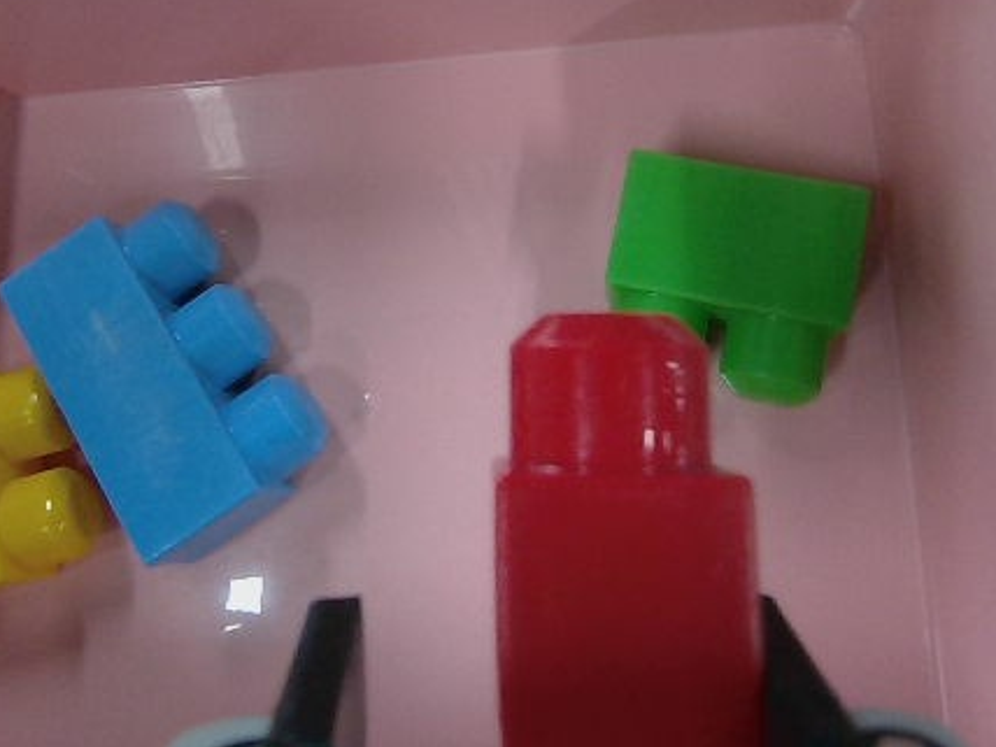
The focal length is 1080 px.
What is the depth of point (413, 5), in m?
0.31
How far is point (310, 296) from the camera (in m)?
0.33
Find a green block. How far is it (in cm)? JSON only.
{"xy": [752, 252], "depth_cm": 28.1}
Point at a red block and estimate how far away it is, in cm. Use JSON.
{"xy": [629, 615], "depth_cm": 13.4}
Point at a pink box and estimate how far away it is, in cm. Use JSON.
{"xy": [396, 57], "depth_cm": 34.3}
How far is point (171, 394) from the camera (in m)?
0.30
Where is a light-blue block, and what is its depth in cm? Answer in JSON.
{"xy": [143, 352], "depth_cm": 30.4}
